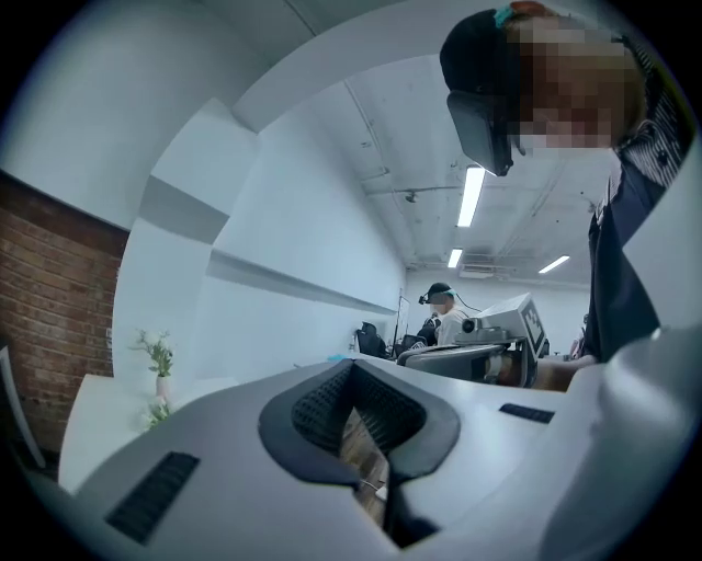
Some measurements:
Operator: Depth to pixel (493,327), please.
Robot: It's roughly 15.8 centimetres from the lens.
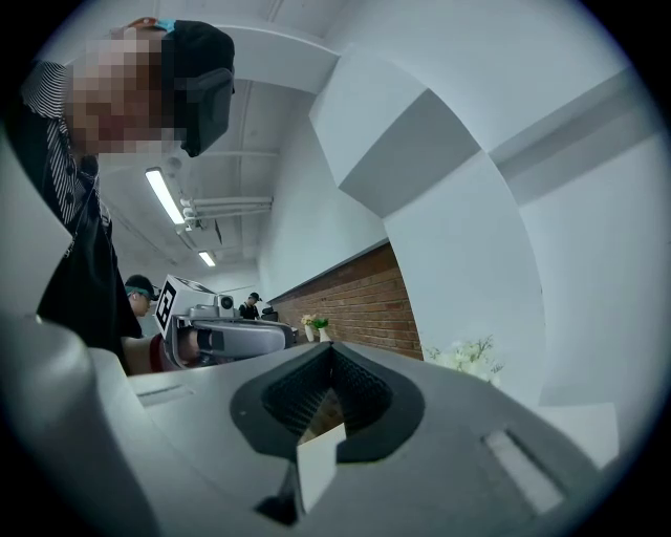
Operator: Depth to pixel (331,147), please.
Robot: It's roughly 50.5 centimetres from the lens.
